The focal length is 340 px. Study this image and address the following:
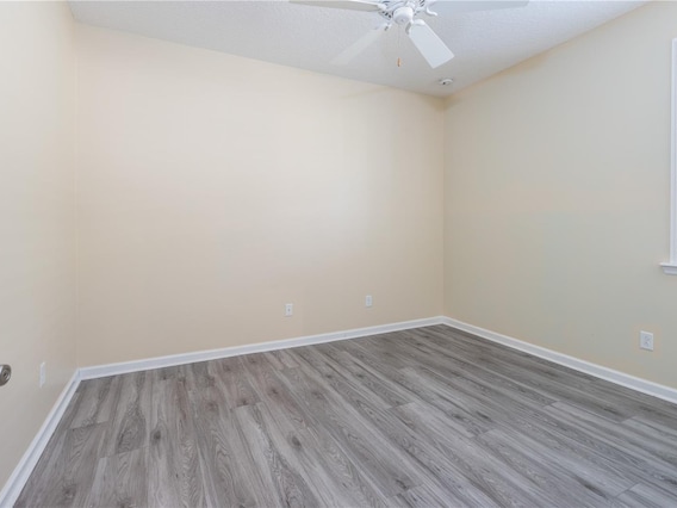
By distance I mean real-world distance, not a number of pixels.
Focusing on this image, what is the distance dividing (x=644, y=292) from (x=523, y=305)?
935 millimetres

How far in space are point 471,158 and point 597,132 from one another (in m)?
1.24

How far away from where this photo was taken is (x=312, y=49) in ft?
9.54

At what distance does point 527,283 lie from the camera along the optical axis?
3.18 meters

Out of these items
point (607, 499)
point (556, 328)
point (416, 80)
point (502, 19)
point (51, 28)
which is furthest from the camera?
point (416, 80)

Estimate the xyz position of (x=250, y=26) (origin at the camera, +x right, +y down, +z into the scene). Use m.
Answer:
(-0.67, -1.74, 2.58)

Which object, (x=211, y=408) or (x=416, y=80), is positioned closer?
(x=211, y=408)

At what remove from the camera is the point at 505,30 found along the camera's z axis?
2.63 m

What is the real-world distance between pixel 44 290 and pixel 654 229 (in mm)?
3923

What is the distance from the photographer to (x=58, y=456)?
5.66 ft

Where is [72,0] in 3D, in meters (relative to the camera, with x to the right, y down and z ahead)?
(-1.81, -1.72, 2.28)

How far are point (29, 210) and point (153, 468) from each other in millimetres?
1446

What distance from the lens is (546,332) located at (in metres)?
3.02

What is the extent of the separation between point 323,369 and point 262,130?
2.23m

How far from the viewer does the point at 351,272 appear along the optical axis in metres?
3.62

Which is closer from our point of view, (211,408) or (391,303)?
(211,408)

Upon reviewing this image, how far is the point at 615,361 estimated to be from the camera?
2.56 m

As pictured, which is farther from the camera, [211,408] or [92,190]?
[92,190]

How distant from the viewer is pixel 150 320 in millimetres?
2810

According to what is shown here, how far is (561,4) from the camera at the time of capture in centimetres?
233

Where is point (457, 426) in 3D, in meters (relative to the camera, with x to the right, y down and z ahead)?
(0.70, 1.02, 2.00)

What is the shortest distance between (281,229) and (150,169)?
1205 millimetres

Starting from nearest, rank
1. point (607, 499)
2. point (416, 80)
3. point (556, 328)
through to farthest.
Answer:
point (607, 499) → point (556, 328) → point (416, 80)
